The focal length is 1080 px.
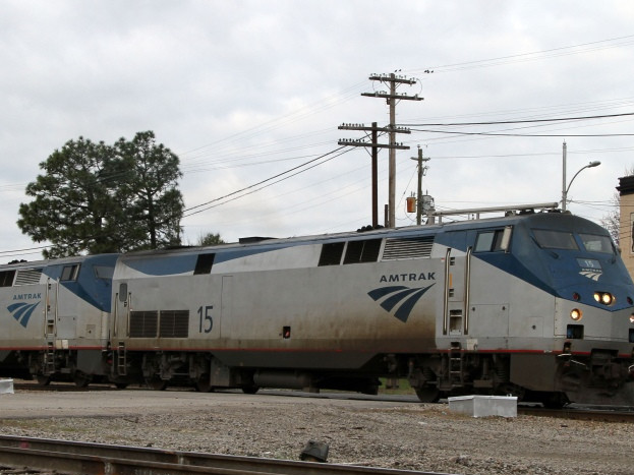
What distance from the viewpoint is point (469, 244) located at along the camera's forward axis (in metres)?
21.1

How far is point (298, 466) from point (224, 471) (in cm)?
84

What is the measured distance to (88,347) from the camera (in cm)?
2980

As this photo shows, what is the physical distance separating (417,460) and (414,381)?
10.3 meters

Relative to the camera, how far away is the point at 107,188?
6151 centimetres

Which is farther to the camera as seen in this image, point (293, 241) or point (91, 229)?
point (91, 229)

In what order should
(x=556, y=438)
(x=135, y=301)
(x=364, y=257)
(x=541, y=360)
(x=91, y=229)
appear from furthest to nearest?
(x=91, y=229) > (x=135, y=301) > (x=364, y=257) > (x=541, y=360) > (x=556, y=438)

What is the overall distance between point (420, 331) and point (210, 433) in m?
7.41

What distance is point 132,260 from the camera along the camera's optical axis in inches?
1155

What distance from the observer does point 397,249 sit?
73.9ft

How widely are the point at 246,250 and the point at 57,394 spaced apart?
5581mm

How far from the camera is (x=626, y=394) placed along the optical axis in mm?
20258

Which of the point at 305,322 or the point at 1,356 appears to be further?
the point at 1,356

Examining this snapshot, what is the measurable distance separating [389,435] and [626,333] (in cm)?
693

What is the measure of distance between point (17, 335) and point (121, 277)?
490cm

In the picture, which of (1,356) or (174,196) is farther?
(174,196)

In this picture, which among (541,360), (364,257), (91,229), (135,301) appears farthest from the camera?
(91,229)

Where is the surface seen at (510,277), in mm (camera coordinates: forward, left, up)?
(20238, -3620, -744)

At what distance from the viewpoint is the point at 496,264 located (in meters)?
20.5

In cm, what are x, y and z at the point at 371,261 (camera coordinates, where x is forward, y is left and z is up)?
(2290, -117, -52)

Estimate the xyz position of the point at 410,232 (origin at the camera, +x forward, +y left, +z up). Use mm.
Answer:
(22409, -1944, 106)

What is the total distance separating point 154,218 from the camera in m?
61.6

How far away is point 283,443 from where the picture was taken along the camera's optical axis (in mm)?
13721
